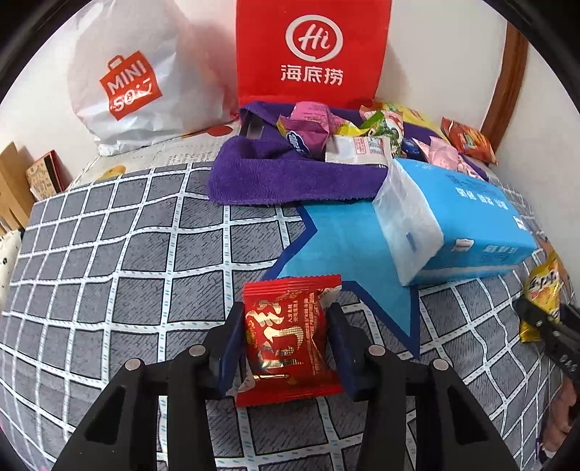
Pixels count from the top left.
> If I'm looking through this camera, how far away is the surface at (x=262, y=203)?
6.8 in
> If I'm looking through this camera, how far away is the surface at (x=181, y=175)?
7.8 in
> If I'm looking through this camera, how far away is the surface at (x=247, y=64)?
9.4 in
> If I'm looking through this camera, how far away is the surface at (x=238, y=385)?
3.7 in
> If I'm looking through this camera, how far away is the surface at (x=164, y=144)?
10.6 in
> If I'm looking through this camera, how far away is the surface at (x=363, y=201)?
7.5 in
